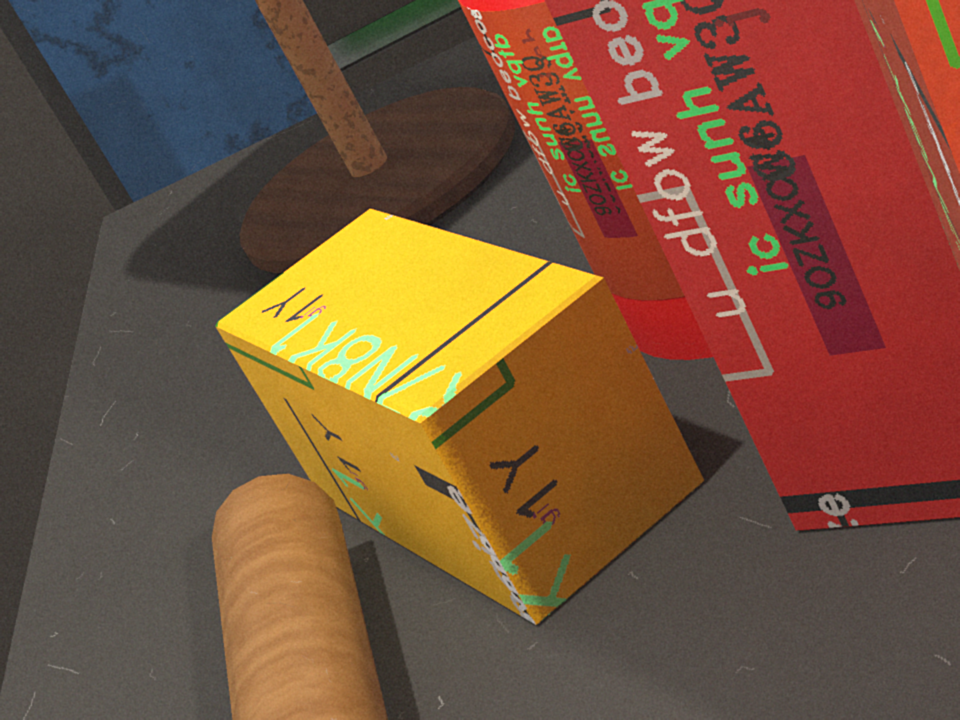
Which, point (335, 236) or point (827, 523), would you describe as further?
point (335, 236)

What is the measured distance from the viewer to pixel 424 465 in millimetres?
322

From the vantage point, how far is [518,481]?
0.321 meters

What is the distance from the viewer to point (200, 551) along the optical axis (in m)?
0.404

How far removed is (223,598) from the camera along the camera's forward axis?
342 millimetres

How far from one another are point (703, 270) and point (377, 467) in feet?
0.273

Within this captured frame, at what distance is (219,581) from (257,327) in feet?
0.163

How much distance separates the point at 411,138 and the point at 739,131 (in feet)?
0.842

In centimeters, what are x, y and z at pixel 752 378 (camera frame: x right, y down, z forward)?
(4.3, 0.3, 30.2)

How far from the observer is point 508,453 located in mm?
319

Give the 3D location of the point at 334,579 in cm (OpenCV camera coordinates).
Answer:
(-2.5, 3.8, 33.4)

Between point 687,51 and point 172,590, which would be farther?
point 172,590

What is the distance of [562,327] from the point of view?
32.0cm

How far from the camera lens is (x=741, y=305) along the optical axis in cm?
29.3

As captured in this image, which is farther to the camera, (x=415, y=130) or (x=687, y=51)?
(x=415, y=130)

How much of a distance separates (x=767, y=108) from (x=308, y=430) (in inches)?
5.30

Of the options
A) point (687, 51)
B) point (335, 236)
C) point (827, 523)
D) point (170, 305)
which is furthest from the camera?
point (170, 305)

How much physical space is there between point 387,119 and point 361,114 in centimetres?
3.3

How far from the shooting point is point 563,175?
36.7 centimetres

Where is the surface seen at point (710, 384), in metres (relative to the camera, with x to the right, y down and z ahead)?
(0.044, 0.005, 0.369)

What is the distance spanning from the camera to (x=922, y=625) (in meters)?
0.288

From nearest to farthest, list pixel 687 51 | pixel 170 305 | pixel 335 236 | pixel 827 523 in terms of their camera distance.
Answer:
pixel 687 51 < pixel 827 523 < pixel 335 236 < pixel 170 305

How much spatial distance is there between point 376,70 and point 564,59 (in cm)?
150.4
